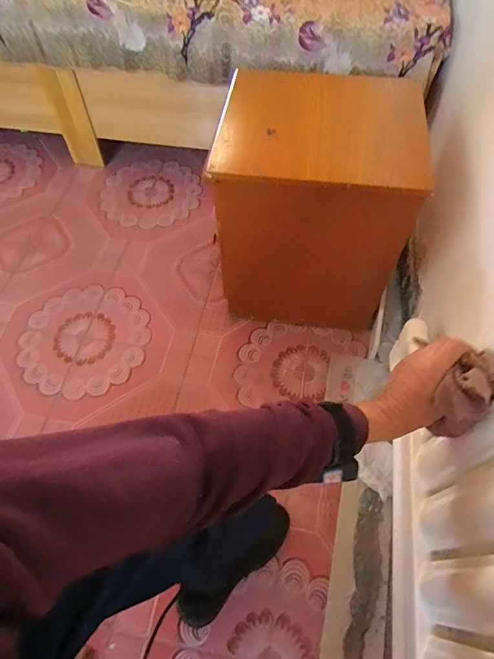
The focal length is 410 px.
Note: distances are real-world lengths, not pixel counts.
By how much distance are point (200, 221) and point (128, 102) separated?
42.9 cm

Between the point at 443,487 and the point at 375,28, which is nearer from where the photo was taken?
the point at 443,487

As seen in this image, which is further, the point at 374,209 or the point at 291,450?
the point at 374,209

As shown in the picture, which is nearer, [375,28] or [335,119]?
[335,119]

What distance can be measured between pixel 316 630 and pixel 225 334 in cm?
70.7

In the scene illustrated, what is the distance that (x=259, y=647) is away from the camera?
0.784 m

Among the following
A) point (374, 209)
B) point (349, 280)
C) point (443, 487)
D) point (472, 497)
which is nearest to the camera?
point (472, 497)

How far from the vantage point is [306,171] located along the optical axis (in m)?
0.780

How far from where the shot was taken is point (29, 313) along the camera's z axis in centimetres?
120.4

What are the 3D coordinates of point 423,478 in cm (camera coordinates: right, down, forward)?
(27.3, 23.1, 63.4)

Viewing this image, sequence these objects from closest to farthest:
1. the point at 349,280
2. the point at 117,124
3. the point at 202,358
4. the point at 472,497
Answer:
the point at 472,497, the point at 349,280, the point at 202,358, the point at 117,124

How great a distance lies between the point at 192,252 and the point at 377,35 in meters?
0.765

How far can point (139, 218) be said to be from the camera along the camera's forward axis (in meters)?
1.429

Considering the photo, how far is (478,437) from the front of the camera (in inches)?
18.97

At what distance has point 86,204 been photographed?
4.742 ft

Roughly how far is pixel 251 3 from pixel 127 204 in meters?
0.714

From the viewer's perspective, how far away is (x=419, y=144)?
0.789 m

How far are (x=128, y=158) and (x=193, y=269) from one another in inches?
22.12

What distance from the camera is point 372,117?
83.6 cm

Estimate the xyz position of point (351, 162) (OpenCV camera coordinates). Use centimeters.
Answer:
(20.0, -32.0, 78.3)

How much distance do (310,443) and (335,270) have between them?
652 mm

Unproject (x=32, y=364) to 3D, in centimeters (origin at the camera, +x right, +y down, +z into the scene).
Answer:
(-57.4, 9.4, 109.5)

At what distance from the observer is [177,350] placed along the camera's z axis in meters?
1.138
